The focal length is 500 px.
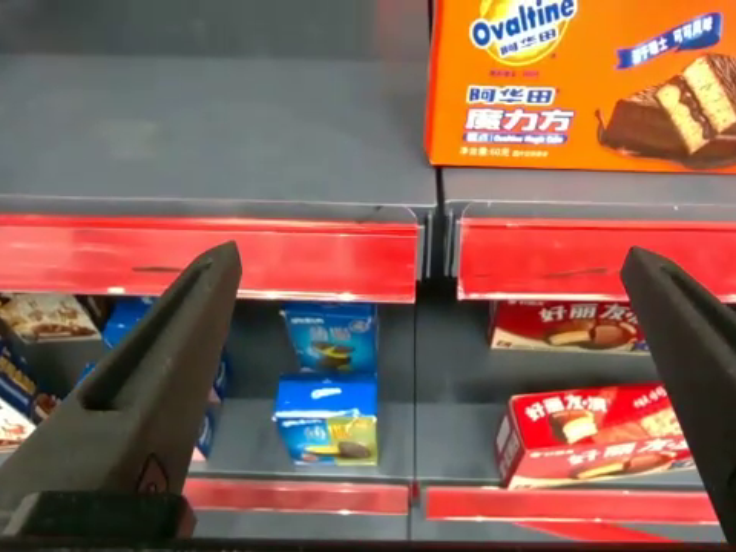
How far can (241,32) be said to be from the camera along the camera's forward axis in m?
0.35

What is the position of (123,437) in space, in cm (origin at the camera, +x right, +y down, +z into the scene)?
(-3.5, 2.3, 7.3)

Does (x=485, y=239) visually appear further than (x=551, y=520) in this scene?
No

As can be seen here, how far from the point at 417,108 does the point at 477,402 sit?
427 millimetres

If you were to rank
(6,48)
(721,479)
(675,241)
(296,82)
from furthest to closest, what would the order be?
(6,48) → (296,82) → (675,241) → (721,479)

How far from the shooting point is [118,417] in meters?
0.08

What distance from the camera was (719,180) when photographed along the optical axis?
0.23 meters

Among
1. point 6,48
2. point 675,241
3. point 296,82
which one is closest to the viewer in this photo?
point 675,241

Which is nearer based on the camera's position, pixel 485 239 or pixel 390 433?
pixel 485 239

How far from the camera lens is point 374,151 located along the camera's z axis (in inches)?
10.39

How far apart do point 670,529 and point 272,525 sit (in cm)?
46.5

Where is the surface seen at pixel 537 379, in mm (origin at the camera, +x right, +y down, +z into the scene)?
(215, 132, 622)

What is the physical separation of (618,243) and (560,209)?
3.2 cm

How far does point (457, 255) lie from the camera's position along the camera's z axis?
0.24m

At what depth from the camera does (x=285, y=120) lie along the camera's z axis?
0.28 metres

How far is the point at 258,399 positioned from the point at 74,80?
0.41 m

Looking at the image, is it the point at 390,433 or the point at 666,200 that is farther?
the point at 390,433

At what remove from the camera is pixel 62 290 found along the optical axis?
0.26 metres

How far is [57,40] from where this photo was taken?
35.7 centimetres

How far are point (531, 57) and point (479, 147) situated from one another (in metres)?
0.05

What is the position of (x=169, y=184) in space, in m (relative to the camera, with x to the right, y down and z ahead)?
(-0.098, -0.045, 0.255)

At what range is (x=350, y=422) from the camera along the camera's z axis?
19.00 inches

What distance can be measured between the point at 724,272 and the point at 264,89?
10.65 inches
